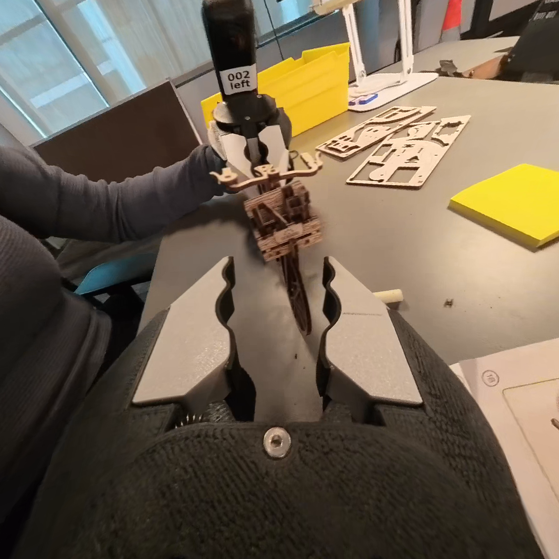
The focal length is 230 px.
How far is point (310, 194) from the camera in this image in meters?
0.32

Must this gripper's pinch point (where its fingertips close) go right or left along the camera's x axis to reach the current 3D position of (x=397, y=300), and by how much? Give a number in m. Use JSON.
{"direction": "right", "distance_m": 0.086}

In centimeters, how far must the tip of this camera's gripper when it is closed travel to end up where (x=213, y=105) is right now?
60.1

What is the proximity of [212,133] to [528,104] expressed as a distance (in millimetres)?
388

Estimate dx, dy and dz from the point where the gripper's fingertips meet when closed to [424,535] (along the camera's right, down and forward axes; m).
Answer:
(0.024, 0.056, -0.115)

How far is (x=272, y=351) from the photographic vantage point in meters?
0.18

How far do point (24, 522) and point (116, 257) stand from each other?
7.083 feet

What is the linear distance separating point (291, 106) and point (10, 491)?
63.6cm

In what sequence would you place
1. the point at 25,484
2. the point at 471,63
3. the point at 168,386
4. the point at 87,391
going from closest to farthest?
the point at 168,386
the point at 25,484
the point at 87,391
the point at 471,63

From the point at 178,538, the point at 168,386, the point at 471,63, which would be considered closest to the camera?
the point at 178,538

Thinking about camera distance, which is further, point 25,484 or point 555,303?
point 25,484

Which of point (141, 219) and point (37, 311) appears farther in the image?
point (141, 219)

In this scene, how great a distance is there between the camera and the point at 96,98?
2.21 metres

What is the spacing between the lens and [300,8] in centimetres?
206.9

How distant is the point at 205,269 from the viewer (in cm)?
28.2

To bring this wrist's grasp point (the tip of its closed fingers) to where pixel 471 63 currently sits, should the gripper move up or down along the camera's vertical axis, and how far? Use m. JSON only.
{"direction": "up", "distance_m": 0.398}

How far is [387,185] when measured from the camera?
0.27m

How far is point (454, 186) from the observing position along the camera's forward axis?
23.9 cm

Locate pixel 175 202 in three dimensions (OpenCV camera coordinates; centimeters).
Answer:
(-16.4, -12.3, 37.3)

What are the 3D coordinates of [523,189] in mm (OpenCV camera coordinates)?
(207, -77, 199)

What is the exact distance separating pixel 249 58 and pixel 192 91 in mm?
2716

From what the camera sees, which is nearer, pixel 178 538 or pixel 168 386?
pixel 178 538

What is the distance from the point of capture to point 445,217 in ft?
0.71

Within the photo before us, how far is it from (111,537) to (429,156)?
1.219ft

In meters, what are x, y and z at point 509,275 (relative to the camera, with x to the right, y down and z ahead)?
(0.159, -0.003, 0.162)

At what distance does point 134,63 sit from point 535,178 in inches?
120.12

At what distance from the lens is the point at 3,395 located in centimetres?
21.7
